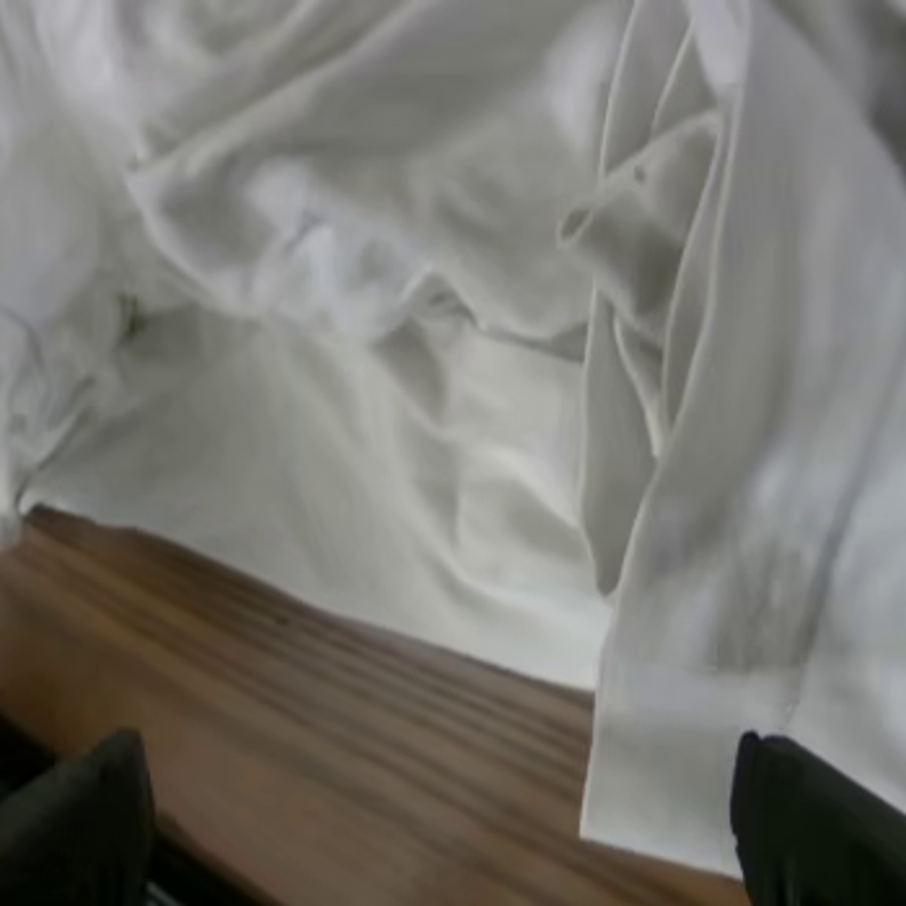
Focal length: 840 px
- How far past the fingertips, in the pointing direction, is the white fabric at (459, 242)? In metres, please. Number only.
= 0.066
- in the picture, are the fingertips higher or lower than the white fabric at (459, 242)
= lower
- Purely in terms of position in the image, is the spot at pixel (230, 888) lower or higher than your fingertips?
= lower
